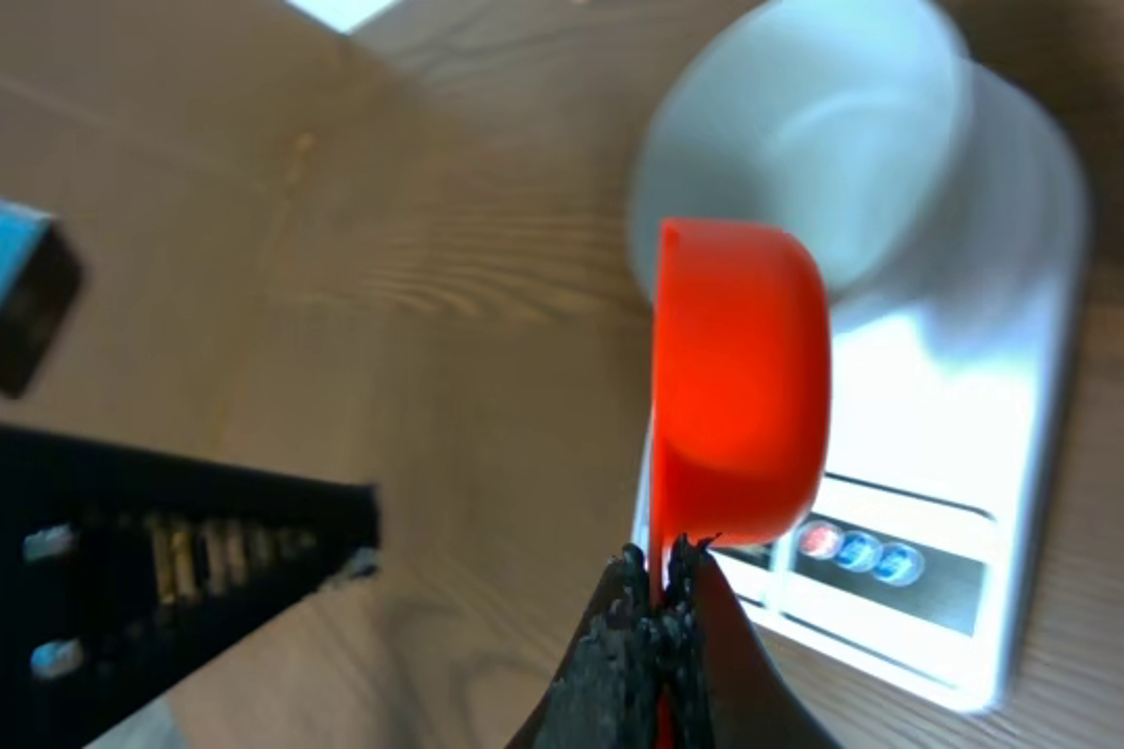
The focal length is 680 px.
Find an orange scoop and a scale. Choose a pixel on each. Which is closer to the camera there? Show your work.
Orange scoop: pixel (744, 315), depth ≈ 10.3 cm
Scale: pixel (887, 583), depth ≈ 22.2 cm
Depths: 10.3 < 22.2
Closer to the camera: orange scoop
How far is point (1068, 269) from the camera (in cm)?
20.6
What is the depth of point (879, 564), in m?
0.225
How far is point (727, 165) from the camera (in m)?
0.268
